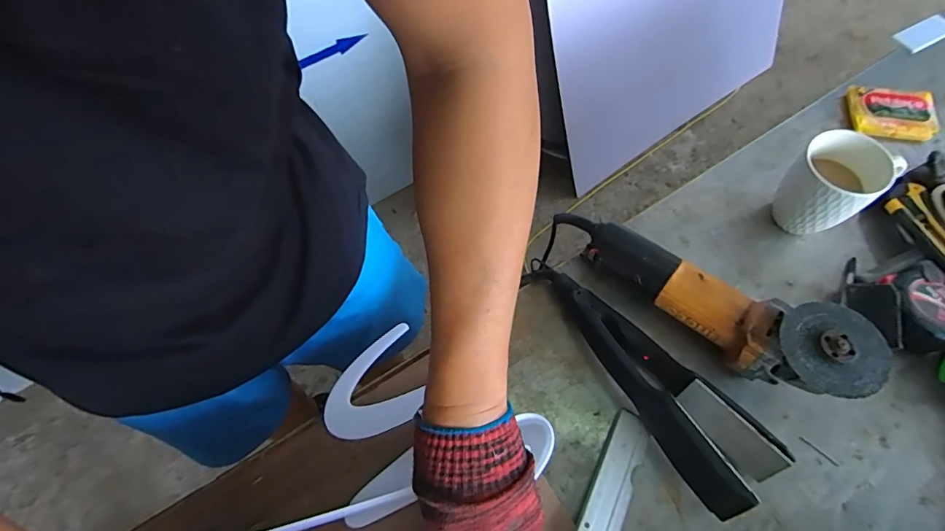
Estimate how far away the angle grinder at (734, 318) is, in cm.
49.8
